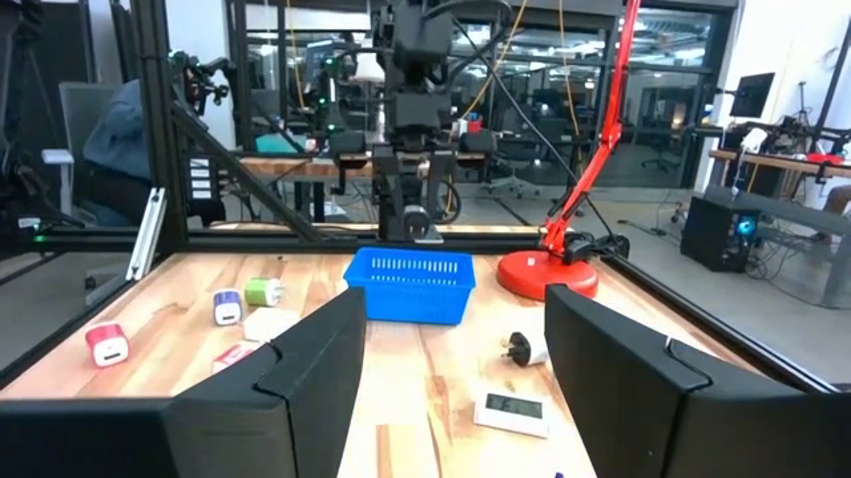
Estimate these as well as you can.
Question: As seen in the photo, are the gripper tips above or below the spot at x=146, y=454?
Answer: above

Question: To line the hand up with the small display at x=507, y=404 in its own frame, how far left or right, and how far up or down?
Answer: right: 6.1 centimeters; down: 21.1 centimeters

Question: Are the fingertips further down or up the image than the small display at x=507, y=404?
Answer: up

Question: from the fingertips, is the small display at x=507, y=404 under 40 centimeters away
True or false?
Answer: true

